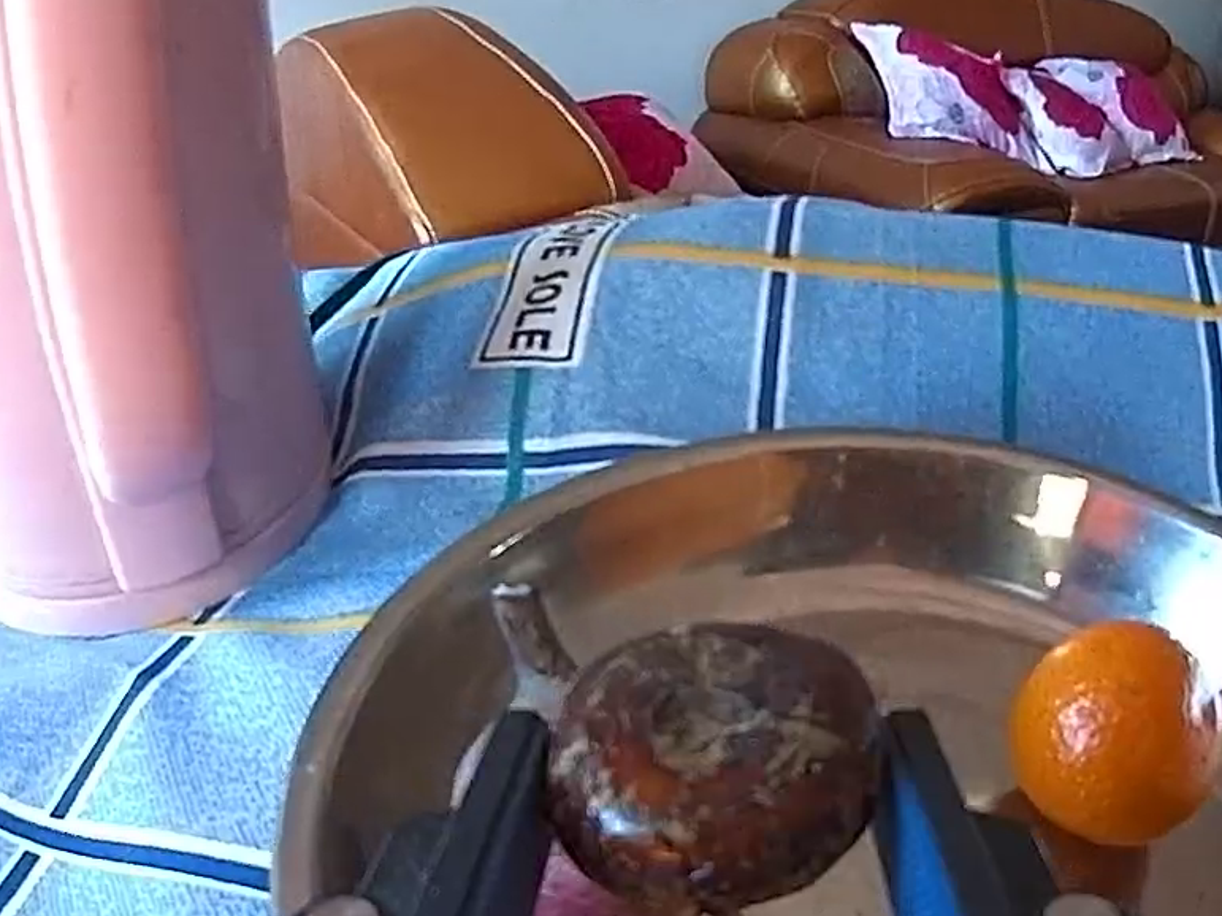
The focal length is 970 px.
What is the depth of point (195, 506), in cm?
23.5
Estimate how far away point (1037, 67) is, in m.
2.60
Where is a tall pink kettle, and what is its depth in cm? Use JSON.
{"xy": [56, 29], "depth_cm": 12.1}
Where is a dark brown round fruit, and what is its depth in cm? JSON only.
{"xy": [717, 766], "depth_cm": 10.0}
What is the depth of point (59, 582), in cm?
22.5
